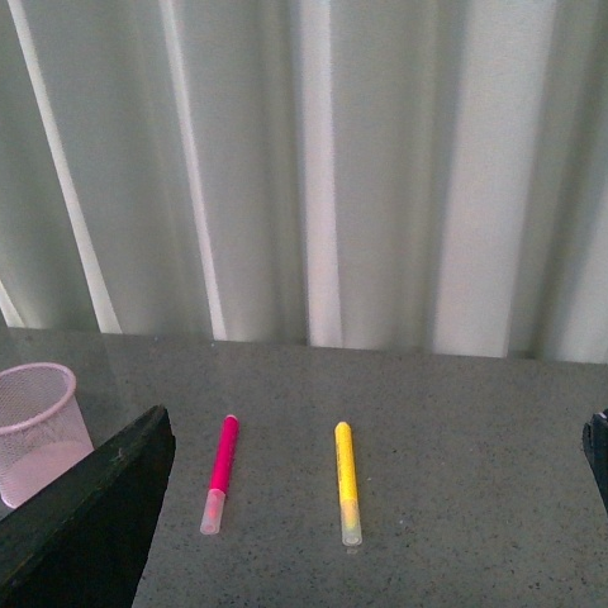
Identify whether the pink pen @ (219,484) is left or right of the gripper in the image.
That's left.
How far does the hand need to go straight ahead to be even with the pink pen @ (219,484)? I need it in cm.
Around 23.3 cm to go.
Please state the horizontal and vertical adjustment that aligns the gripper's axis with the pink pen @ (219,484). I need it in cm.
Move the gripper 10.8 cm left and 28.9 cm down.
